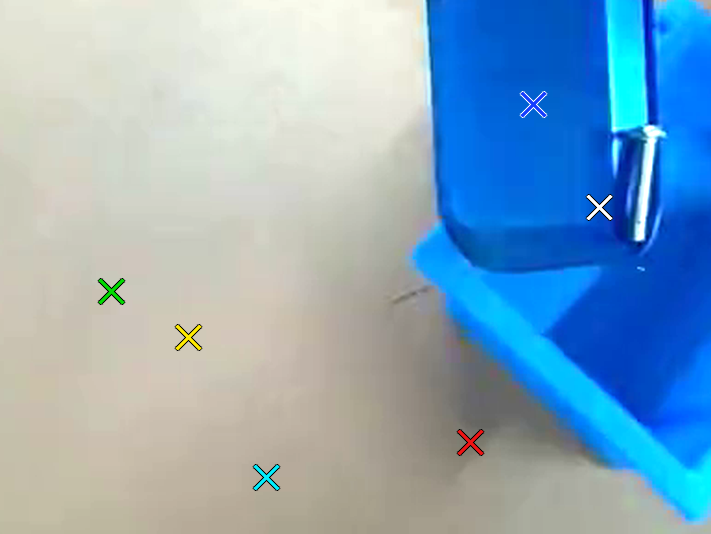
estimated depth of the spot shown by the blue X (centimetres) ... 16.3
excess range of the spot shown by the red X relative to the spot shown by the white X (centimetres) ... 11.9
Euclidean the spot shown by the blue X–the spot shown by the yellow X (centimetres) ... 18.6
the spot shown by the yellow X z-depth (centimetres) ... 29.8
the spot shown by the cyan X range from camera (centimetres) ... 28.3
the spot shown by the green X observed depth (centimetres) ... 30.5
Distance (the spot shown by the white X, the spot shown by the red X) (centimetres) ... 14.5
